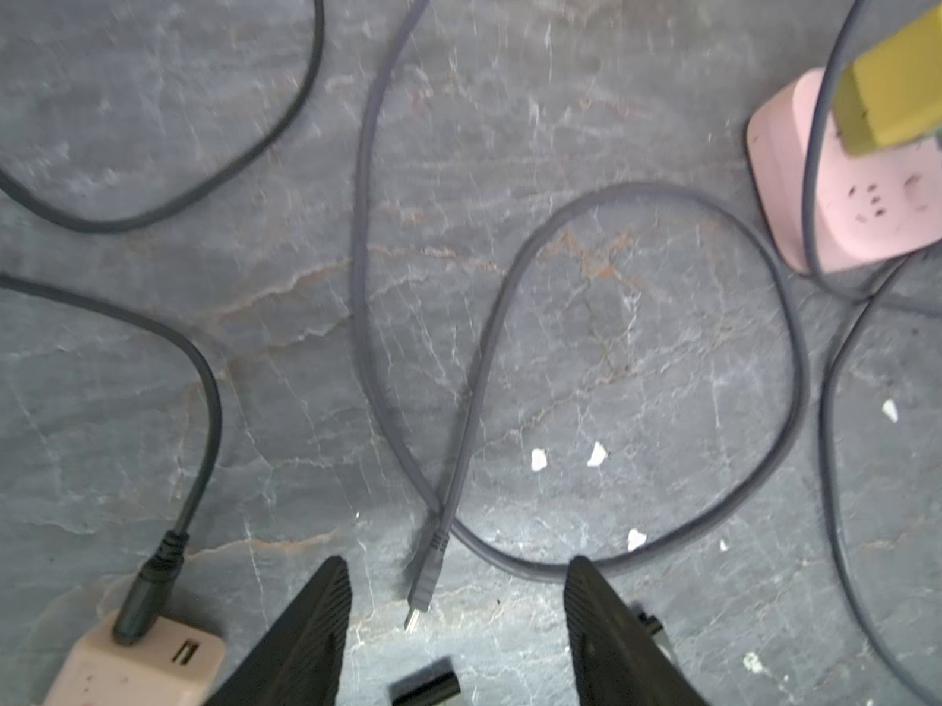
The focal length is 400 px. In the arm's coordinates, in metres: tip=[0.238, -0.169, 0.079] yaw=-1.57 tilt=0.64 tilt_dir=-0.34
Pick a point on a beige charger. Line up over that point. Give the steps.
Beige charger: pixel (138, 673)
Spot straight below the gripper: (410, 506)
Error right in the picture ≈ -0.084 m
Error up in the picture ≈ -0.035 m
Picture right, in the arm's axes = (cos(yaw), sin(yaw)) = (cos(-1.57), sin(-1.57)) = (0.001, -1.000)
Picture up, in the arm's axes = (-sin(yaw), cos(yaw)) = (1.000, 0.001)
Move = error right × picture right + error up × picture up = -0.084 × (0.001, -1.000) + (-0.035) × (1.000, 0.001) = (-0.035, 0.084) m
Goal = tip + move = (0.238, -0.169) + (-0.035, 0.084) = (0.203, -0.085) m
Distance to move = √((-0.035)² + 0.084²) = 0.091 m
Lined up already (within 0.02 m)? 0.091 ≥ 0.02, so no
